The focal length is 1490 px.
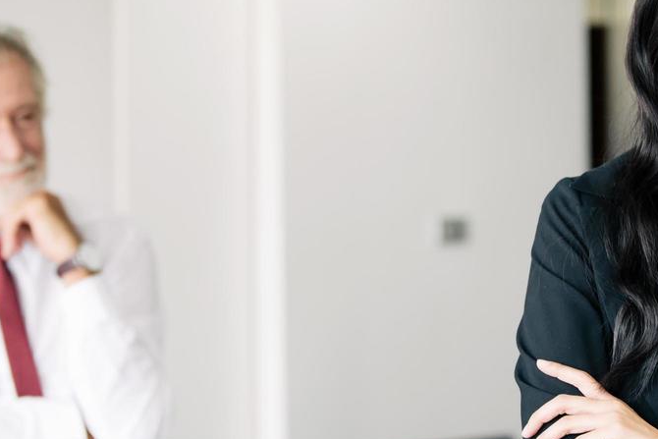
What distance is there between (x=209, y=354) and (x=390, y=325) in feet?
2.38

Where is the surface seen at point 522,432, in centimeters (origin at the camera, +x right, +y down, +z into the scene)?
(25, 27, 188)

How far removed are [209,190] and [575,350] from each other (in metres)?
3.95

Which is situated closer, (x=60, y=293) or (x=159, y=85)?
(x=60, y=293)

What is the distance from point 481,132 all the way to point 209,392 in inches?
60.4

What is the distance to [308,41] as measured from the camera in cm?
576

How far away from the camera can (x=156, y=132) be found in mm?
5654

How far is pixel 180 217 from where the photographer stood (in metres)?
5.69

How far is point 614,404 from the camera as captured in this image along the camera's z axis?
6.05ft

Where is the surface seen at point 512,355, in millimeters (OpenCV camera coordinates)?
(758, 560, 6142)

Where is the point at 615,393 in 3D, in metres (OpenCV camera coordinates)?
(0.37, 0.22, 1.89)

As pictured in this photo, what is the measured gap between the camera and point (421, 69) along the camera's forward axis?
19.7ft

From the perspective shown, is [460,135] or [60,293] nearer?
[60,293]

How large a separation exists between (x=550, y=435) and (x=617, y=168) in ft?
1.18

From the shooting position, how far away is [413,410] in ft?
19.5

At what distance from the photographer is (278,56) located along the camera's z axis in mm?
5693

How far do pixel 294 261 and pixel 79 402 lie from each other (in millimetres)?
2836

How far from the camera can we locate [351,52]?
5.84 meters

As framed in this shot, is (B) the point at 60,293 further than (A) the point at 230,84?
No

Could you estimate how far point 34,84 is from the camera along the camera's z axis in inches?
127

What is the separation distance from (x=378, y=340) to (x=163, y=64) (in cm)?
135
